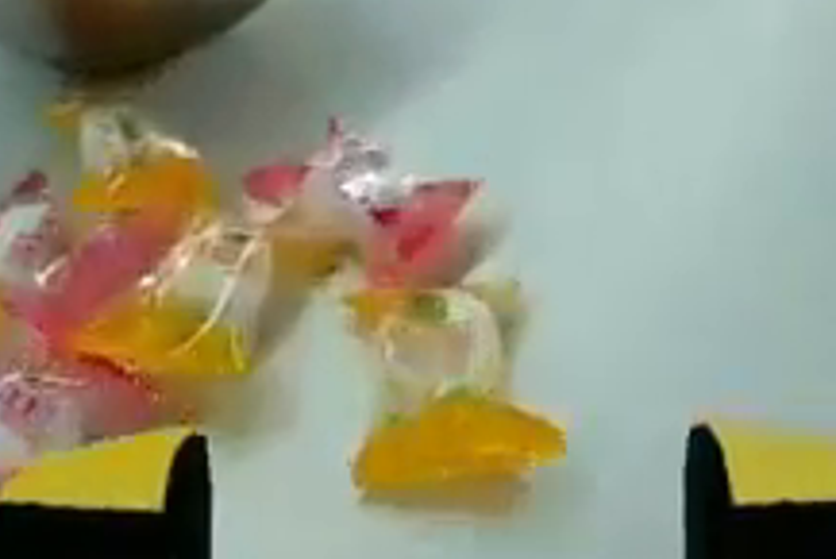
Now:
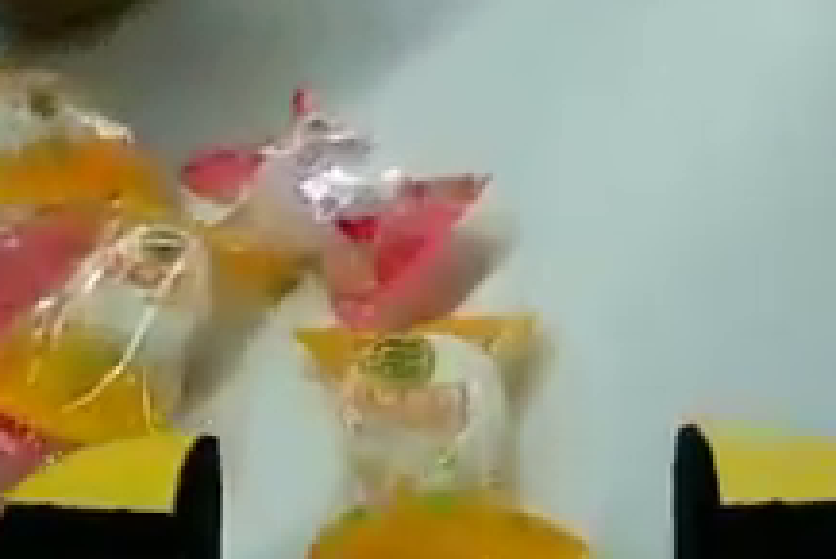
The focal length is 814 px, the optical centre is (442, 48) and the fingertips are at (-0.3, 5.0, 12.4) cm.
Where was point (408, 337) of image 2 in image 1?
[428, 292]
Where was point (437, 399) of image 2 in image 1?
[451, 331]
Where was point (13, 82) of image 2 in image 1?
[101, 113]
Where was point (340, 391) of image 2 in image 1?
[376, 335]
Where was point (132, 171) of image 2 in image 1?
[201, 182]
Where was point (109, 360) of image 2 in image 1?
[200, 319]
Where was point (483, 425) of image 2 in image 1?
[484, 352]
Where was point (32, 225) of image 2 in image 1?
[126, 223]
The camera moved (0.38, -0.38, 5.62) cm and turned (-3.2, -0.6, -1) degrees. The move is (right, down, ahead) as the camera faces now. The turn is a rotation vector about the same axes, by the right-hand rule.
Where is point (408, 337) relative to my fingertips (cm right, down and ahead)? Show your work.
Match in image 1: (428, 292)
Lens distortion: small
Corrected for the turn = (428, 292) rotated by (3.2, 0.6, 1) degrees = (433, 243)
Disparity in y = 243 - 337 = -94 px
Pixels from centre = 243 - 48 = 195 px
Depth = (focal length * move down - pixels from centre * move ahead) / disparity = (814 * (-0.38) - 195 * 5.62) / (-94) = (-309.32 - 1095.9) / (-94) = -1405.22 / (-94) = 14.9 cm
Right of the camera: about -0.7 cm
Down from the camera: about 5.6 cm
Offset = (right, down, depth) - fingertips = (-0.7, 5.6, 14.9) - (-0.3, 5.0, 12.4) = (-0.4, 0.6, 2.5) cm
Would the fingertips close on that exact spot? no
